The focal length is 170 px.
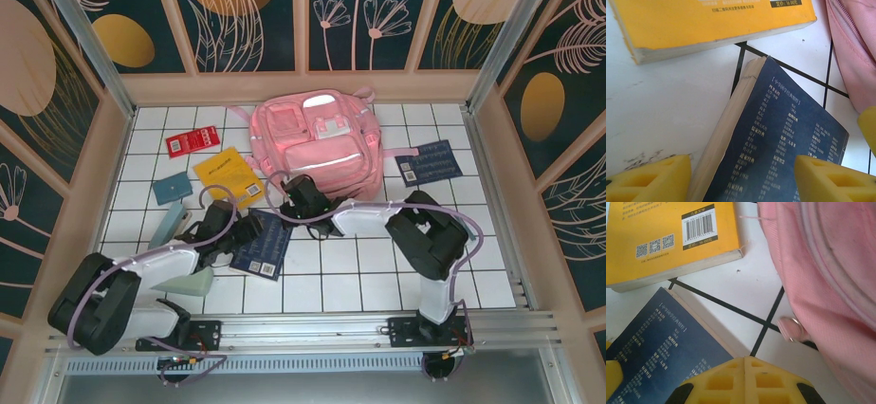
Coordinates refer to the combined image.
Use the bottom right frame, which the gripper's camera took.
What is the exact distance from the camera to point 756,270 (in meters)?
0.142

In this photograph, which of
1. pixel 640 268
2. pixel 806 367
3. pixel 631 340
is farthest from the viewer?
pixel 640 268

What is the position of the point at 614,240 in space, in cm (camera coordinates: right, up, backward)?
(-13.7, 7.0, -17.9)

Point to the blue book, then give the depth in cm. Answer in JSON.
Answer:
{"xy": [656, 345], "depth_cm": 13.2}

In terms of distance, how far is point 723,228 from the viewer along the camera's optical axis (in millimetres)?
144

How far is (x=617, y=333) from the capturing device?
171mm

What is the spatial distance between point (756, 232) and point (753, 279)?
0.147 ft

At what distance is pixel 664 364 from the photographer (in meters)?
0.127

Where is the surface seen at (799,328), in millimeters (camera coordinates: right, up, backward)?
(42, -17, -119)

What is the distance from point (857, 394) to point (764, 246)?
4.92 inches

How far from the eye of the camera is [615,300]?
183 millimetres

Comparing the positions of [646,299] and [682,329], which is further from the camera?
[646,299]

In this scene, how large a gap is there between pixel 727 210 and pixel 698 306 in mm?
90

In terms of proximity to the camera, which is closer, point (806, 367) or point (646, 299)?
point (806, 367)

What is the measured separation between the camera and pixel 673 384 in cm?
12.2

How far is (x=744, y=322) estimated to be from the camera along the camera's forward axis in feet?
0.442

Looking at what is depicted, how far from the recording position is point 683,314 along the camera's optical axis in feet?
0.443

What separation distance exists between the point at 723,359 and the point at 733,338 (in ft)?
0.065
